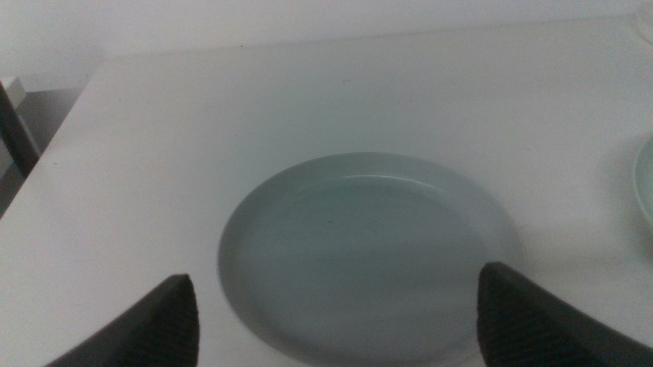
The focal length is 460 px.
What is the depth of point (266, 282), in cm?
29.0
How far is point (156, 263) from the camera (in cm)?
30.9
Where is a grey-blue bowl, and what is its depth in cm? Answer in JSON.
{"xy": [368, 254], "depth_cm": 30.5}
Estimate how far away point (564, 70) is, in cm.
51.1
